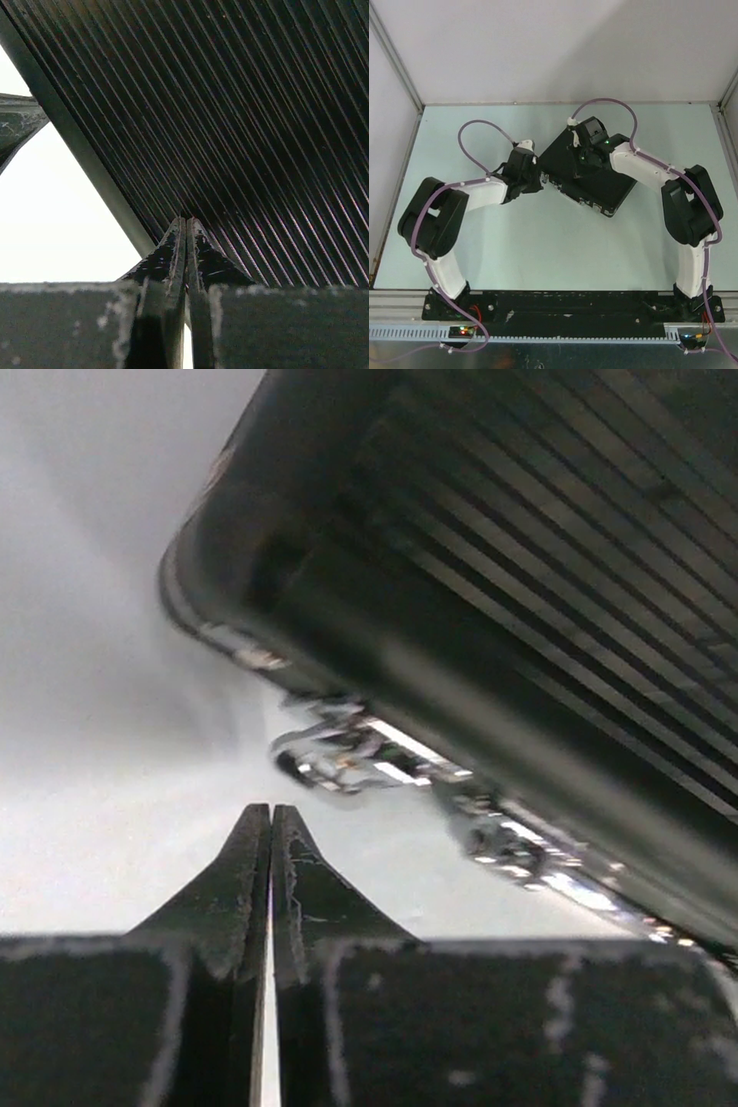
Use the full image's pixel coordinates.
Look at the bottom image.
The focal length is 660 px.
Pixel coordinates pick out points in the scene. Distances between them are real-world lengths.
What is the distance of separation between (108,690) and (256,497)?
0.250 feet

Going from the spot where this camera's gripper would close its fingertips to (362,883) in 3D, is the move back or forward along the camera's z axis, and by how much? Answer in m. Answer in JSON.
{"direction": "forward", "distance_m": 0.032}

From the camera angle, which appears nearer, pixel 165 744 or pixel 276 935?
pixel 276 935

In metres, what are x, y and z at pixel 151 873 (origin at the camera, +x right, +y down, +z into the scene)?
(-0.053, 0.033, 0.156)

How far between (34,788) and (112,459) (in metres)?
0.077

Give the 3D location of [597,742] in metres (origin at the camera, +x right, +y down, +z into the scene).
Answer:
(0.039, 0.001, 0.119)

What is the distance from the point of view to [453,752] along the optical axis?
0.379 feet

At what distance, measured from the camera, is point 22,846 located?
5.62 inches

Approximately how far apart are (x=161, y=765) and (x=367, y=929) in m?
0.092

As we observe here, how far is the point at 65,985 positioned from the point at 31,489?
0.451ft

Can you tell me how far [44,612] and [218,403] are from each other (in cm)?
6.3

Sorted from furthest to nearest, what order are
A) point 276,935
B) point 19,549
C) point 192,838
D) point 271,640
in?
point 192,838
point 19,549
point 271,640
point 276,935

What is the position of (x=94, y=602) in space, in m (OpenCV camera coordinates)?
(-0.063, -0.031, 0.144)

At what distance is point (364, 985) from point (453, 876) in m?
0.163

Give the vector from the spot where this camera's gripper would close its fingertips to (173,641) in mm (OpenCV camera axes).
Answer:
(-24, -41, 4)

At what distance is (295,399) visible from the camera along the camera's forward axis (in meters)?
0.092

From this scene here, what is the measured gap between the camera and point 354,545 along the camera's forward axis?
0.311ft

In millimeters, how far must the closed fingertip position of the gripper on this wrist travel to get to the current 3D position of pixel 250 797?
19

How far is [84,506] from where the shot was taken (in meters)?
0.140

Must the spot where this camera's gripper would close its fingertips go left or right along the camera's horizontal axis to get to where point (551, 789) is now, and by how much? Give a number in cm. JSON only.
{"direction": "right", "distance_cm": 5.4}

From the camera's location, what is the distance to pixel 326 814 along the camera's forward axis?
173mm

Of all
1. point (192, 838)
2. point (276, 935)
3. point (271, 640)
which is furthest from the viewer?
point (192, 838)

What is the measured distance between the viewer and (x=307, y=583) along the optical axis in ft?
0.307

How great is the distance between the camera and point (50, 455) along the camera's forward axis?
0.447ft

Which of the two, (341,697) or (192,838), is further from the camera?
(192,838)

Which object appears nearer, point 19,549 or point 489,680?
point 489,680

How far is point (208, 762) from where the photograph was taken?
6.25 inches
